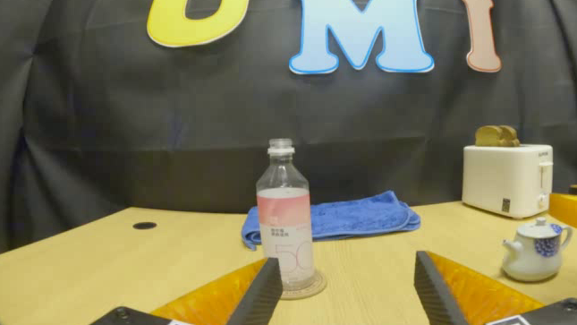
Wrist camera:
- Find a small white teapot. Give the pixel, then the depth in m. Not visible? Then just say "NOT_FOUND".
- column 534, row 252, 0.230 meters
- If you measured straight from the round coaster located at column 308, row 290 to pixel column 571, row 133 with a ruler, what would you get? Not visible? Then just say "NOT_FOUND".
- 1.070 meters
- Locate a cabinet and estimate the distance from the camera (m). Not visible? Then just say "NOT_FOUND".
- NOT_FOUND
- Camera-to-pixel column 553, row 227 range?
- 0.231 meters
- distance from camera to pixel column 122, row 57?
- 0.692 meters
